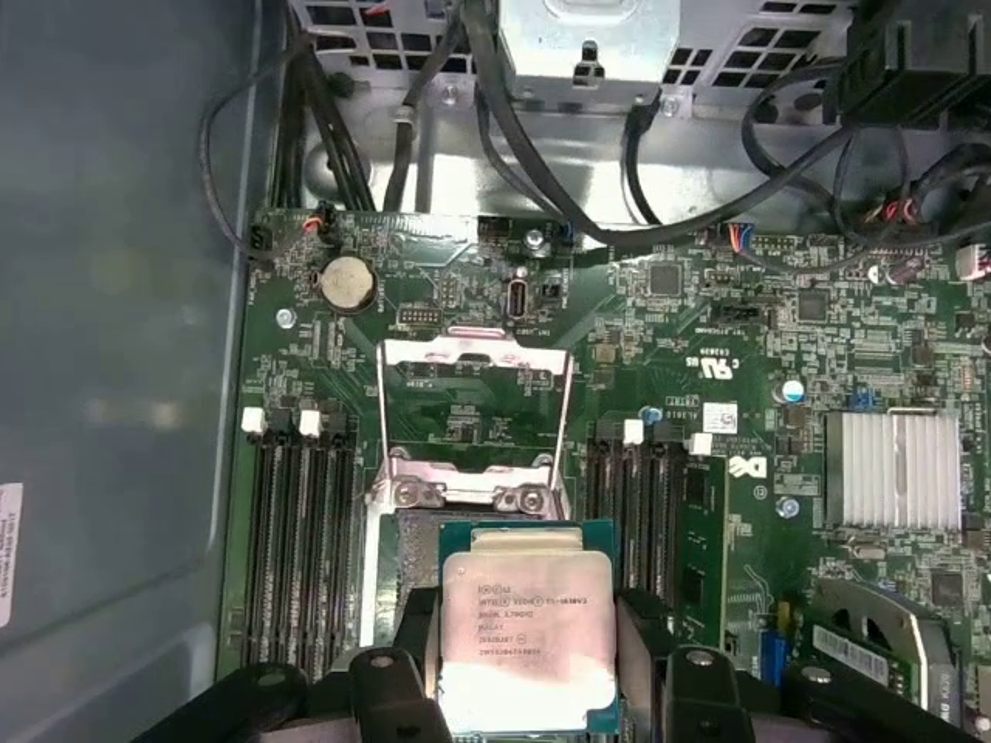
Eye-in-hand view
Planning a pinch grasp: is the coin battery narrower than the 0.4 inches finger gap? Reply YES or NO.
NO.

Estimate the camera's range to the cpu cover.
~9 inches.

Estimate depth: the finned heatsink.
~9 inches.

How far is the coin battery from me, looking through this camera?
~9 inches.

